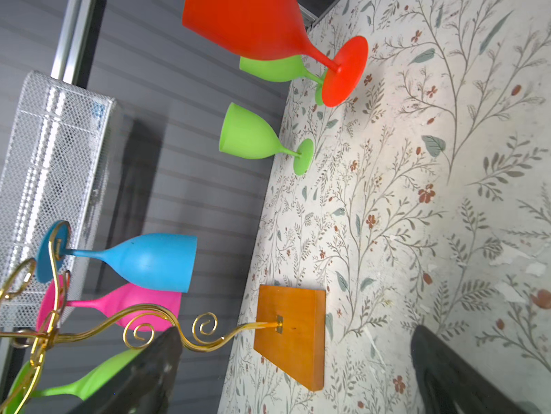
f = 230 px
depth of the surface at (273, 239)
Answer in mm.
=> 534 mm
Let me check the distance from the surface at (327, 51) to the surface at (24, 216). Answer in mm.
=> 608 mm
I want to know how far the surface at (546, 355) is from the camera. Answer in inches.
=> 5.3 in
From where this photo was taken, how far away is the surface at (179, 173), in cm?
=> 59.6 cm
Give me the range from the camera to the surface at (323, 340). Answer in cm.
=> 32.1 cm
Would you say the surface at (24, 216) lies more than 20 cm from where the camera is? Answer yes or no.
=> yes
